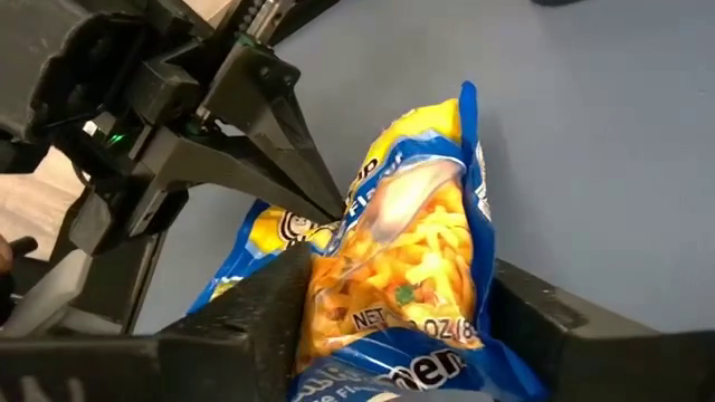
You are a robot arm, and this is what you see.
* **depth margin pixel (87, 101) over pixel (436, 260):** 4.9 cm
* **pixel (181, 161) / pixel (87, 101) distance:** 3.8 cm
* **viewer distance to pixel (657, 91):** 12.1 cm
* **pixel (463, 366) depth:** 7.8 cm
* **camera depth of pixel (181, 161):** 15.3 cm
